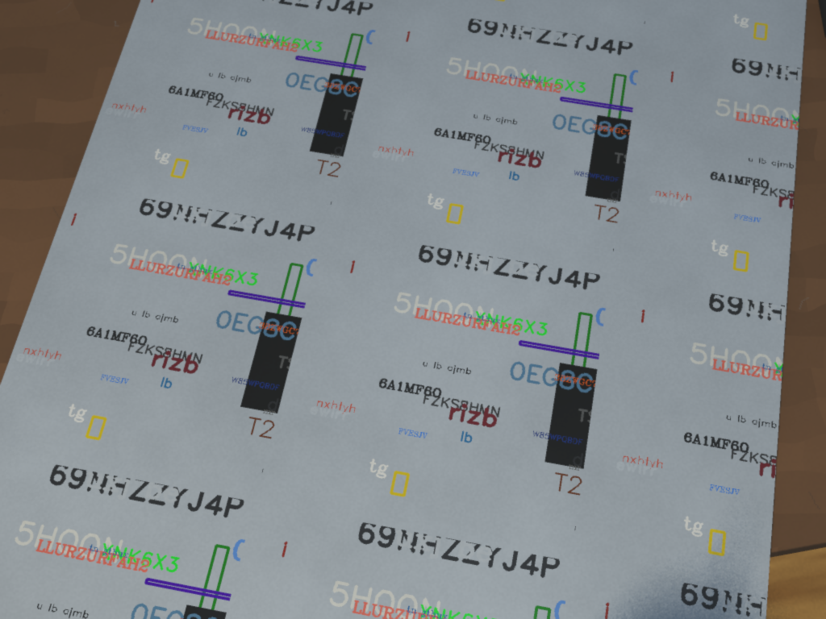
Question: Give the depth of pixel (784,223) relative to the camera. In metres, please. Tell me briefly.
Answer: Somewhere near 0.350 metres.

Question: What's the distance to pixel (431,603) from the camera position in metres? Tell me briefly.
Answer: About 0.303 metres from the camera.

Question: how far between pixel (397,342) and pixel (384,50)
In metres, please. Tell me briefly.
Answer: Around 0.101 metres.

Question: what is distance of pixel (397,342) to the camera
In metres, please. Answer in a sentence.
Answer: Its depth is about 0.334 metres.

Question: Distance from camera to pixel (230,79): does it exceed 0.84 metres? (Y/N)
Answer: N

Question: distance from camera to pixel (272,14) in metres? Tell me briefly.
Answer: Close to 0.383 metres.

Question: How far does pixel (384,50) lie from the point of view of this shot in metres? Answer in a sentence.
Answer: It's 0.377 metres away.

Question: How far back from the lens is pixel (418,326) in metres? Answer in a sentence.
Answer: Its depth is about 0.336 metres.

